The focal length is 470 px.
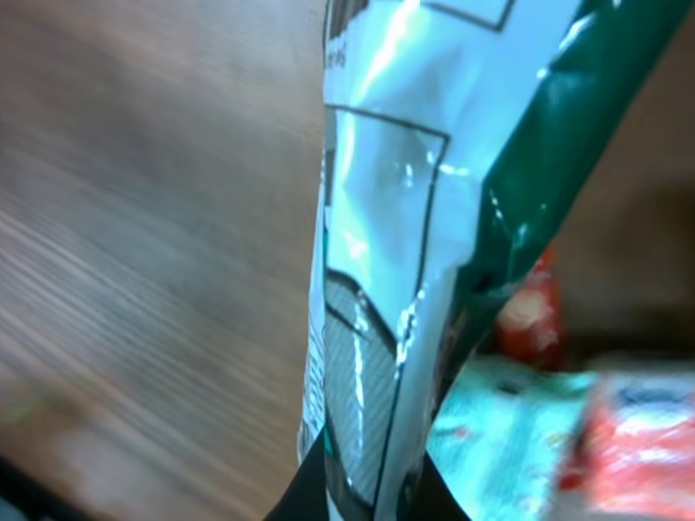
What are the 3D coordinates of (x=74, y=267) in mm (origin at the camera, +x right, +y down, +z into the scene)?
(-187, 4, 328)

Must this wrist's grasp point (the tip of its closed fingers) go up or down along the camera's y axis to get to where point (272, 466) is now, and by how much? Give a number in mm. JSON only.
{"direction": "down", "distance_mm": 103}

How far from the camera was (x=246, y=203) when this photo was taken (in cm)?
27.2

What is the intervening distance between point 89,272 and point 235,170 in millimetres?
139

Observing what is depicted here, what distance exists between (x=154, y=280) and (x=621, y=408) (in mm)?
274

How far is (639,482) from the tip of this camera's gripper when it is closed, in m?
0.182

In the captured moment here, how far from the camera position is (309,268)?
269 millimetres

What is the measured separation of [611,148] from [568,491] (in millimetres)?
162

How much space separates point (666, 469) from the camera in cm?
19.8

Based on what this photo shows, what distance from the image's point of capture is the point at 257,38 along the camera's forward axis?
9.71 inches

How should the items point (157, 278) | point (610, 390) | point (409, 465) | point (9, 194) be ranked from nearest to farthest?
point (409, 465) < point (610, 390) < point (157, 278) < point (9, 194)

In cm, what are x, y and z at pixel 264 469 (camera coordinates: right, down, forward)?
(-5.6, 14.0, 31.7)

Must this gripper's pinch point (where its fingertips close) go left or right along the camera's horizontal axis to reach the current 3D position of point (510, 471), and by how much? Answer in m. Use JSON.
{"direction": "right", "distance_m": 0.070}

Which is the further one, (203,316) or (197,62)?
(203,316)

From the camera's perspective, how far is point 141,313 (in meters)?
0.319

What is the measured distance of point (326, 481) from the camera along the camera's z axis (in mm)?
64

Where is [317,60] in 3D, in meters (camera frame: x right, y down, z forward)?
(-0.015, -0.102, 0.238)

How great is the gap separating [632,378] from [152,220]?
0.906 feet

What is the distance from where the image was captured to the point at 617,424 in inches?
8.06

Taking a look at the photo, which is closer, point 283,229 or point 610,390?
point 610,390

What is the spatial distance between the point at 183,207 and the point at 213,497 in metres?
0.208

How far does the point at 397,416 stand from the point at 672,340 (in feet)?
0.698

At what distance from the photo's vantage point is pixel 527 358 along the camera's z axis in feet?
0.747

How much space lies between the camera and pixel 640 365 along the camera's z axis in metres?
0.213

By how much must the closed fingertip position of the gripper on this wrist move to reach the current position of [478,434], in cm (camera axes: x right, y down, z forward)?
(5.7, 4.7, 12.0)

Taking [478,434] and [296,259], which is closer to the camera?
[478,434]

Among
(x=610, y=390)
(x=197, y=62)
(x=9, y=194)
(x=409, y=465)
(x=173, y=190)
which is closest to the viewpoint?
(x=409, y=465)
